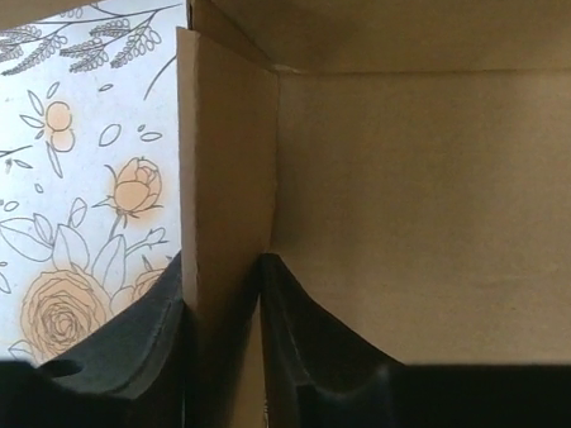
For alignment with the box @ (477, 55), would you move the gripper left or right? Answer: right
Along the approach direction, how far must the gripper still advance to reach the box? Answer: 1.0 in
